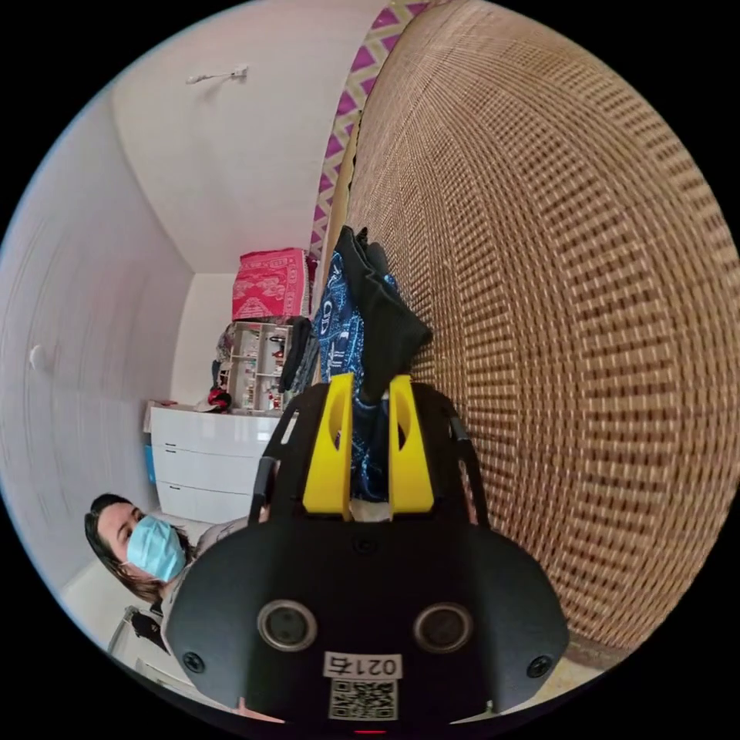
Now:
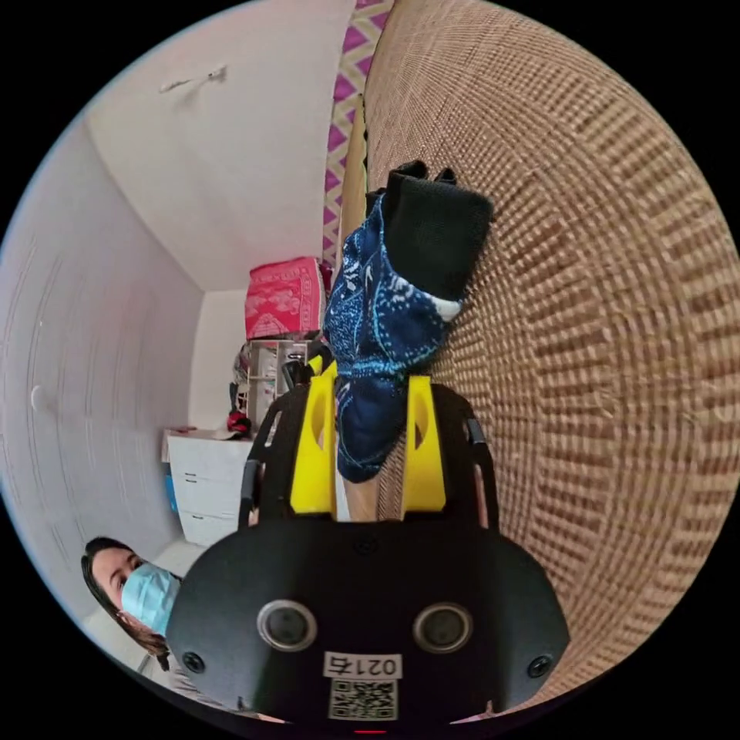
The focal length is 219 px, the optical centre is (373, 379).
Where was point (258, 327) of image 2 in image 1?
[244, 310]
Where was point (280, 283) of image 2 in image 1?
[268, 270]
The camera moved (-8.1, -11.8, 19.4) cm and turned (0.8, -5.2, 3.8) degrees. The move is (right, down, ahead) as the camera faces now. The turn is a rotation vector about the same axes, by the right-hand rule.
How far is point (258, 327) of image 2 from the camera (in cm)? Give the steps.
In image 1: (244, 310)
Lens distortion: too large to triangulate
Depth ≈ 231.3 cm
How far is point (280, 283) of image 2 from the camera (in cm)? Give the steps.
In image 1: (268, 270)
Lens distortion: too large to triangulate
Depth ≈ 230.2 cm
